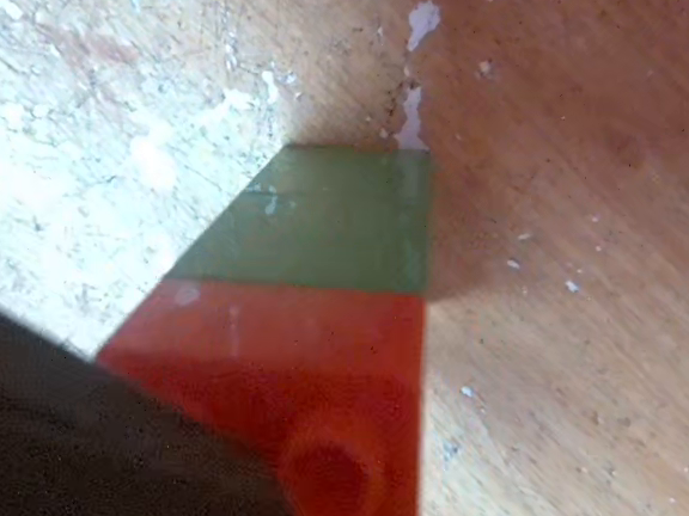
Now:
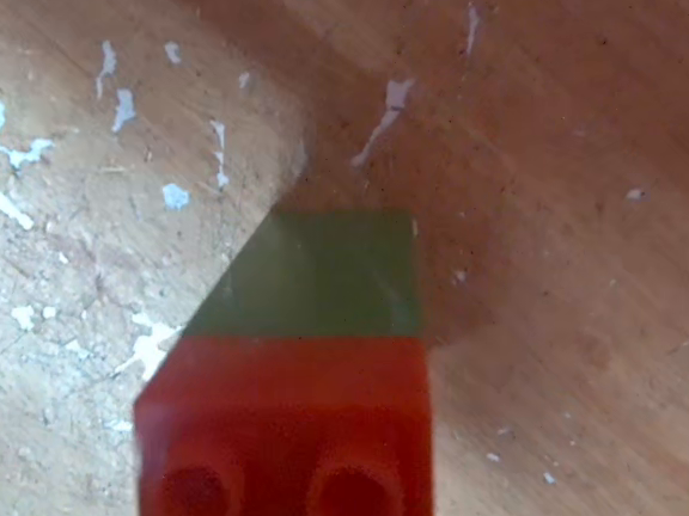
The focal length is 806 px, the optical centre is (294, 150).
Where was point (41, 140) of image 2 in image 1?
out of view
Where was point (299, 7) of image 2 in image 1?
out of view
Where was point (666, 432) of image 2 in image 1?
out of view
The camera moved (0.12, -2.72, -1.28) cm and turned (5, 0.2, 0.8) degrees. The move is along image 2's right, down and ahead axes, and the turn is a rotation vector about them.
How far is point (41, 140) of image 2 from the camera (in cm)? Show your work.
Same point in image 1: out of view, so can't triangulate
Estimated depth ≈ 18.3 cm
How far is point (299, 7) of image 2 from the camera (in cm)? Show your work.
Same point in image 1: out of view, so can't triangulate
Estimated depth ≈ 17.2 cm
